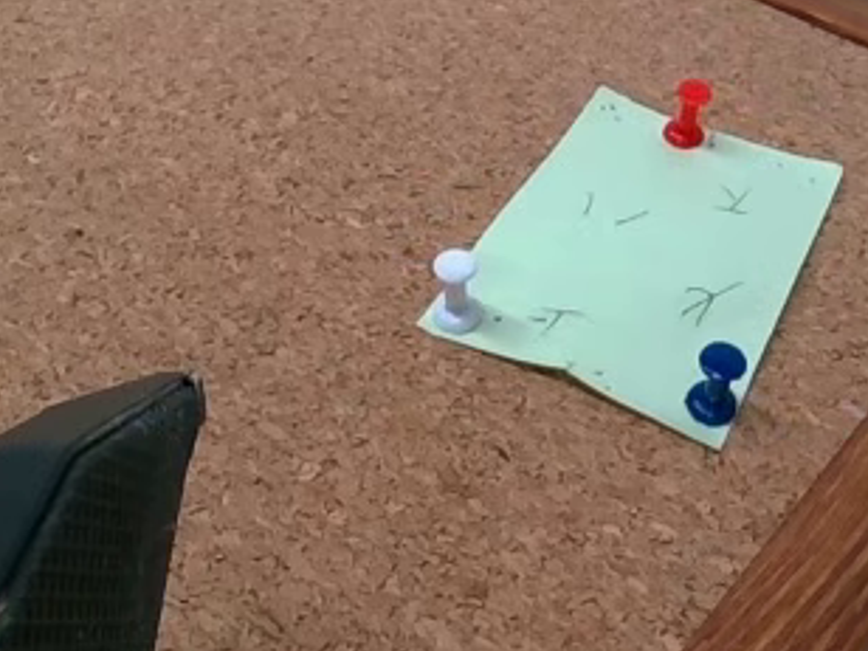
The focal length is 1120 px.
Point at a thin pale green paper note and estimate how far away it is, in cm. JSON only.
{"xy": [635, 255], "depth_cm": 19.2}
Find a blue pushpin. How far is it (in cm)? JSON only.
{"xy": [711, 401], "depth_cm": 16.8}
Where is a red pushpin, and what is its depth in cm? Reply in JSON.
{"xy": [686, 133], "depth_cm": 21.6}
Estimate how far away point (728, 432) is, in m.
0.167
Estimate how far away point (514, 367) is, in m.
0.173
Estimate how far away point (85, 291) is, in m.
0.177
